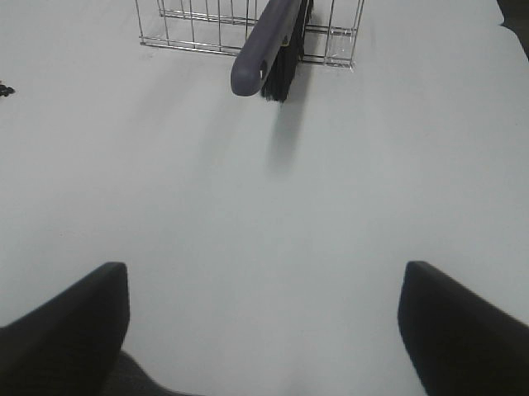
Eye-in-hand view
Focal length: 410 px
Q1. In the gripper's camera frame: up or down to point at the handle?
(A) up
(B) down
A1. (A) up

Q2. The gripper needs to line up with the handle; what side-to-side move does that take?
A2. Right: 1.4 centimeters

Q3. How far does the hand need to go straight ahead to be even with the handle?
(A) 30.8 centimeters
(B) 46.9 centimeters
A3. (A) 30.8 centimeters

